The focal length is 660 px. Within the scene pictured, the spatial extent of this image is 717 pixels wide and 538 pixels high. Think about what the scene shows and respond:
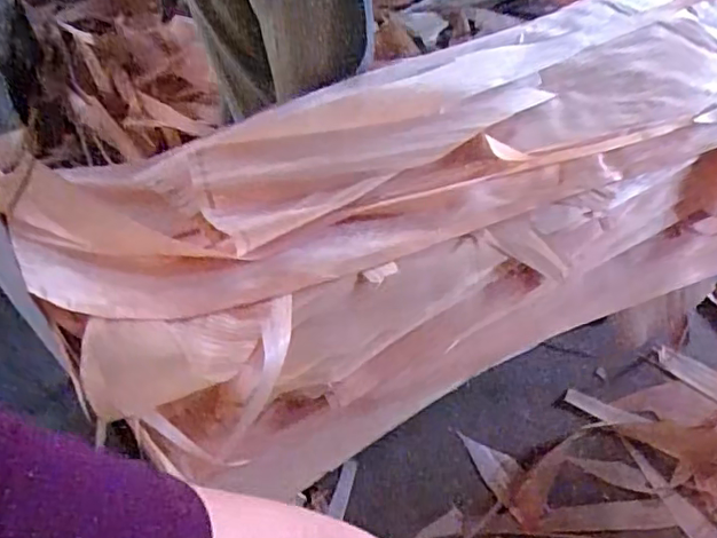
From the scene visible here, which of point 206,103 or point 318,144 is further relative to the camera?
point 206,103

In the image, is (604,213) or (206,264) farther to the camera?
(604,213)

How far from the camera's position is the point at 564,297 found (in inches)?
38.69

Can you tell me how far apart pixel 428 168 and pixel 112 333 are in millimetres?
499

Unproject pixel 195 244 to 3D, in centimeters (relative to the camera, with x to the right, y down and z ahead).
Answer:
(-21.2, -3.1, 89.0)

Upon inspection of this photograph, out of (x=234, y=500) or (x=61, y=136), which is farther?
(x=61, y=136)

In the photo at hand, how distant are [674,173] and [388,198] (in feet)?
1.614

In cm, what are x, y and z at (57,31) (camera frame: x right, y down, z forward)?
(-74.4, -59.0, 176.0)

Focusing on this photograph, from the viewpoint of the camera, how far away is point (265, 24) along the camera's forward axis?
1.240 meters

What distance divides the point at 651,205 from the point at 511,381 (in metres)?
0.489

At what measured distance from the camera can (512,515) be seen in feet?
3.993

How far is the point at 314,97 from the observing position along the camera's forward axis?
3.629 feet

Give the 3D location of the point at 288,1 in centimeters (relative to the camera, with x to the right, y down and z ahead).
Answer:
(-11.3, -44.3, 113.5)

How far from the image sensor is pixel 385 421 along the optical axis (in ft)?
2.995

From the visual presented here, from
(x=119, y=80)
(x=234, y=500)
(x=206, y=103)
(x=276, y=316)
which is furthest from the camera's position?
(x=119, y=80)

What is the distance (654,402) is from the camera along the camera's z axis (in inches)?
52.97

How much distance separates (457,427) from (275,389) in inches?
22.56

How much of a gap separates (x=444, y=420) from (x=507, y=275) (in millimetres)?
436

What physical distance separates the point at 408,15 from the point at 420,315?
1358 millimetres

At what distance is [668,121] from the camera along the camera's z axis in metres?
1.078

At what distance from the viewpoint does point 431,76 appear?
111.1 cm

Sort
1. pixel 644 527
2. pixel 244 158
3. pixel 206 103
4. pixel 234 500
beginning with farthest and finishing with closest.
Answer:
pixel 206 103, pixel 644 527, pixel 244 158, pixel 234 500

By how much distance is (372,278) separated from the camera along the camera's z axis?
0.865m
